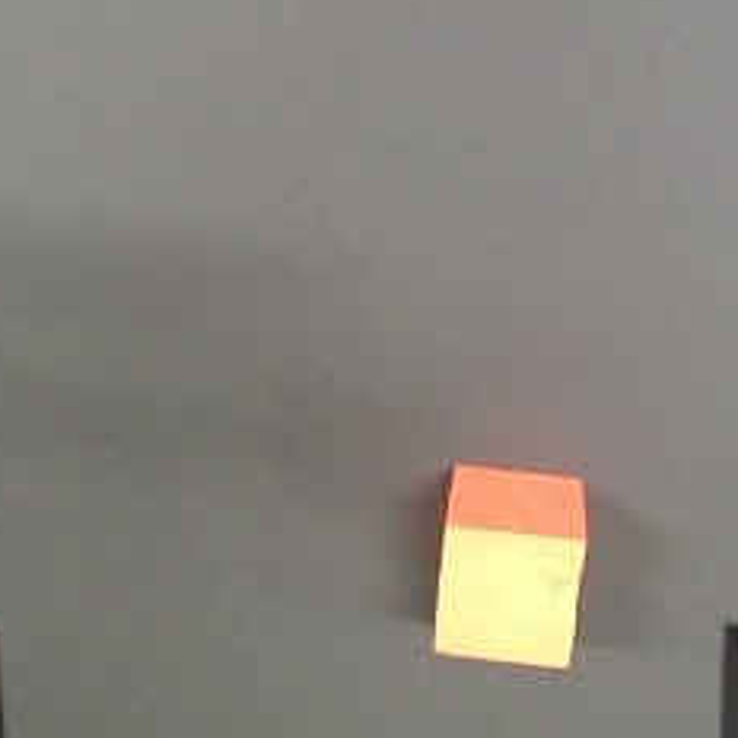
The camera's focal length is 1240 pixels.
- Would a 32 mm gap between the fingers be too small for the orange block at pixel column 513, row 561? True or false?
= true
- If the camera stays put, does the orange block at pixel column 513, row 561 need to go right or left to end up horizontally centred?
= left
